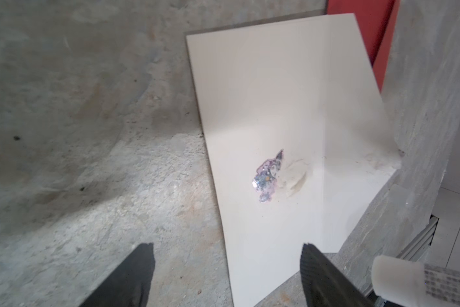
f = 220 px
- Suppose the picture were reflected as in a mirror. Where would the gripper sit relative to the red envelope at x=373, y=5, right or left?
= right
- In a mirror-image copy of the picture, is the white envelope at x=287, y=91 farther right than the red envelope at x=373, y=5?
= yes
